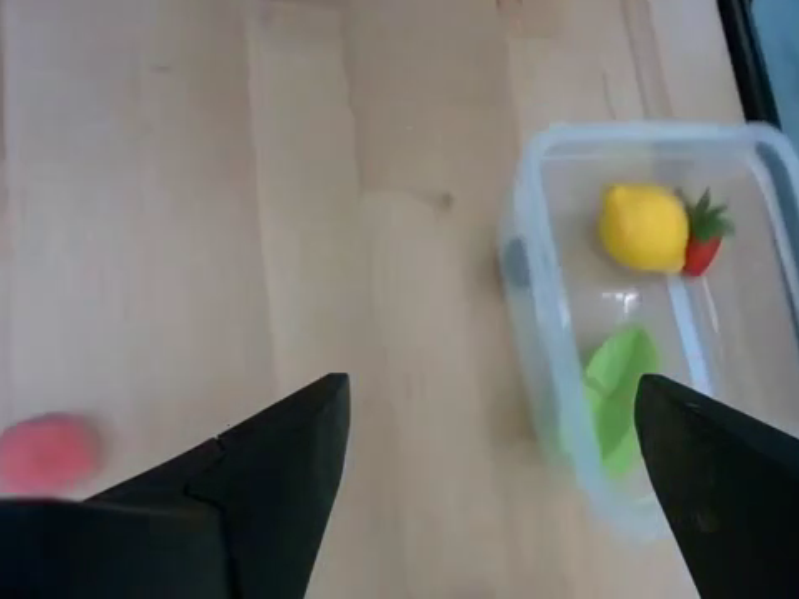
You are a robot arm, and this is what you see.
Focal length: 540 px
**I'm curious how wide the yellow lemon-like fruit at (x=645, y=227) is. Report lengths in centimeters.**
about 4.9 centimeters

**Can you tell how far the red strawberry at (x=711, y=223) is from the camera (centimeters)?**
about 29.8 centimeters

